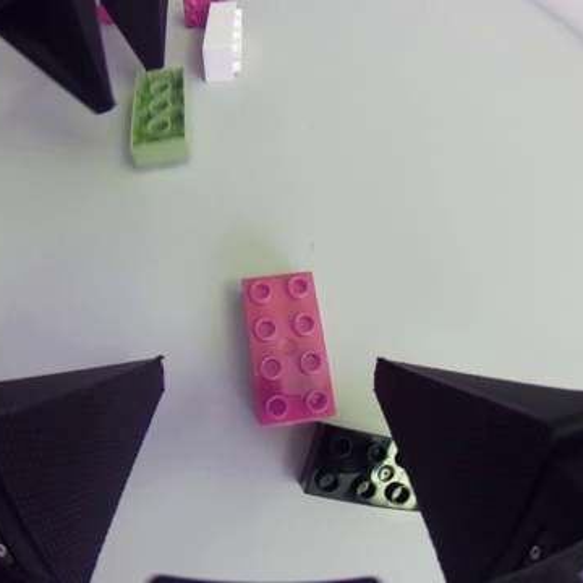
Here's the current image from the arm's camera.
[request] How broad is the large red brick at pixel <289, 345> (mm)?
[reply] 31 millimeters.
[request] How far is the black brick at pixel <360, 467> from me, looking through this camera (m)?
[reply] 0.131 meters.
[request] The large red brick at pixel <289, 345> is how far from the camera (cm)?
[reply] 14.9 centimeters.
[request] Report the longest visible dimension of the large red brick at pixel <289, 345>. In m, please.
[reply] 0.062 meters.
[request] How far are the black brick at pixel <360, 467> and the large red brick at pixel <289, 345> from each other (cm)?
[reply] 5.9 centimeters.
